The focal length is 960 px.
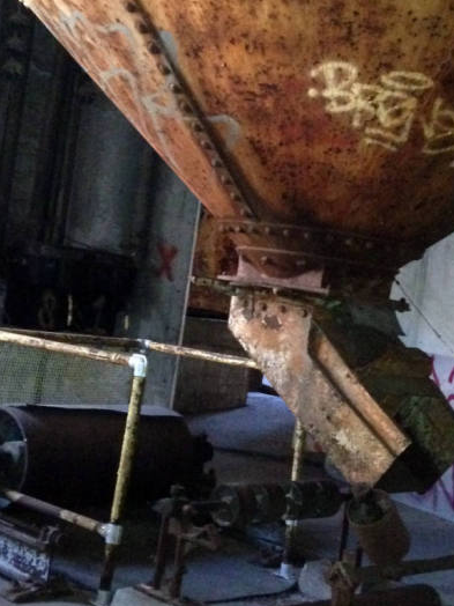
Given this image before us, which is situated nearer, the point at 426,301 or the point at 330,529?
the point at 330,529

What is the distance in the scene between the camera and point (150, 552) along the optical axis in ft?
20.0

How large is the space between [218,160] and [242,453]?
24.6ft

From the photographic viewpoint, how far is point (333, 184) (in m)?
3.01

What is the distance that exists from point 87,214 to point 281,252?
6.84 metres

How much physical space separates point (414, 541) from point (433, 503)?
1422 millimetres

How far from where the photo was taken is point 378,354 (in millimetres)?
3251

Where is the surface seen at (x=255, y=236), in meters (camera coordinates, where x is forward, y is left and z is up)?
(3.29, -0.10, 0.23)

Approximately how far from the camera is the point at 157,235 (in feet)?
33.5

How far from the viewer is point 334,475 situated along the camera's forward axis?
9.54 metres

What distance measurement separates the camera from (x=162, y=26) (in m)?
2.89

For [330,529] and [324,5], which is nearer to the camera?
[324,5]

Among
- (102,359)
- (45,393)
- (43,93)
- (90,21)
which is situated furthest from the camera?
(43,93)

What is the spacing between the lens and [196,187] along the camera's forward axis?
343 centimetres

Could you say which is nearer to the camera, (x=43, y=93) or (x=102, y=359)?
(x=102, y=359)

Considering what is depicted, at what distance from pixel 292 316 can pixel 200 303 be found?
11553 mm

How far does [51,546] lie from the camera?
4.89 m

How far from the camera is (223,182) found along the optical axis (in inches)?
125

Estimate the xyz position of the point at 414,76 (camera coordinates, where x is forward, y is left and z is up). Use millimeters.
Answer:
(2713, -534, 644)

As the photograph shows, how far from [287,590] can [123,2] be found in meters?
3.87

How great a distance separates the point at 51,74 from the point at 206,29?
675cm

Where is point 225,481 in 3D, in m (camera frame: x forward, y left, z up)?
(8.59, 0.01, -1.59)

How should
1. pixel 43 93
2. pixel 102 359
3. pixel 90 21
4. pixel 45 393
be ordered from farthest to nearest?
pixel 43 93 → pixel 45 393 → pixel 102 359 → pixel 90 21
